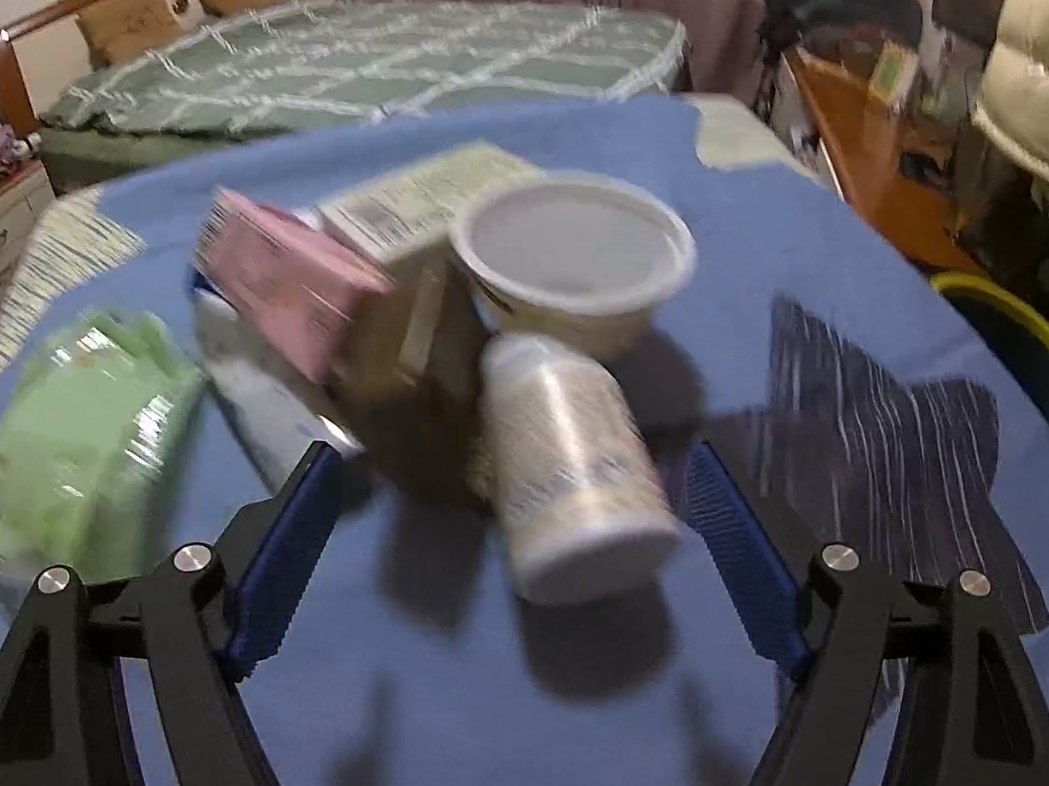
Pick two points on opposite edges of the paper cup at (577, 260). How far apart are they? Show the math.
Real size ≈ 8.9 cm
Edges: (454, 225), (679, 290)
Apparent size = √((679 - 454)² + (290 - 225)²) = 234 px
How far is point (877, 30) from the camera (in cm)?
148.0
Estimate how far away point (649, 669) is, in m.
0.128
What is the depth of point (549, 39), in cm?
150.7
